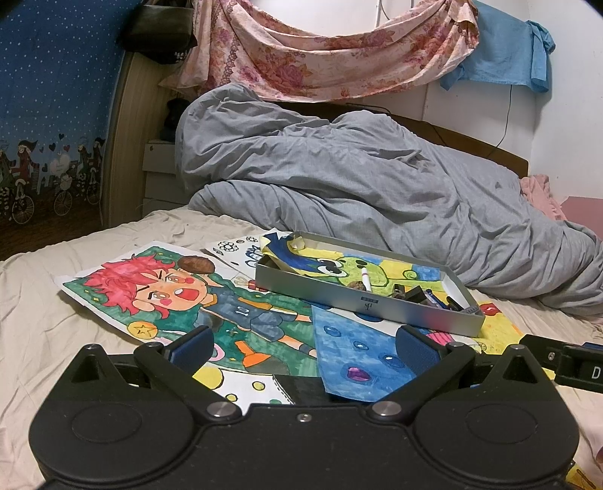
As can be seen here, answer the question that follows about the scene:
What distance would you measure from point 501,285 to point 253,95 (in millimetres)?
966

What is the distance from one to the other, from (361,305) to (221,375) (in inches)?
8.71

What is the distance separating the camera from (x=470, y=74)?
3.485ft

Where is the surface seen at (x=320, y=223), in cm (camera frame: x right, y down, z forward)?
(3.3, -8.7, 65.3)

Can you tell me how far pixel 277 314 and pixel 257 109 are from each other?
0.77 m

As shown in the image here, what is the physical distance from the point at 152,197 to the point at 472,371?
1.36m

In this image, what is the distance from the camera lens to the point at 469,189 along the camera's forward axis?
2.398 feet

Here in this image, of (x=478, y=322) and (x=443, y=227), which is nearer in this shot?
(x=478, y=322)

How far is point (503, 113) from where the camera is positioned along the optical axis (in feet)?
3.72

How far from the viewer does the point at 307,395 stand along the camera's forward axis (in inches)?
8.70

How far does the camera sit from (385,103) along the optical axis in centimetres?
127.0

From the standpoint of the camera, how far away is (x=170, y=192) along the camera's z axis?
3.697 ft

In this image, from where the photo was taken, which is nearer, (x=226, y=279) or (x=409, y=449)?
(x=409, y=449)

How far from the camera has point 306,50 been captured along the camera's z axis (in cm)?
102.0

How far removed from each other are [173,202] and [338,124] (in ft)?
2.54

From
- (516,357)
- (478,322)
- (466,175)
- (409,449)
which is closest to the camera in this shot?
(409,449)

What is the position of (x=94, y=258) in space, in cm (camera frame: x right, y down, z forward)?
(-33.8, -0.4, 35.9)

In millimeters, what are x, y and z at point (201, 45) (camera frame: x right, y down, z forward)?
(-469, -971, 937)

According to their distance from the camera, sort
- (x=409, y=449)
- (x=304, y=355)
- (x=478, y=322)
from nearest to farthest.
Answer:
(x=409, y=449) → (x=304, y=355) → (x=478, y=322)

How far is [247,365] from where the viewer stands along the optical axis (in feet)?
0.81

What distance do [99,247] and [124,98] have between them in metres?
0.88

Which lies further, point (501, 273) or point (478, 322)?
point (501, 273)

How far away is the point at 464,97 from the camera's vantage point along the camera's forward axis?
1169 millimetres
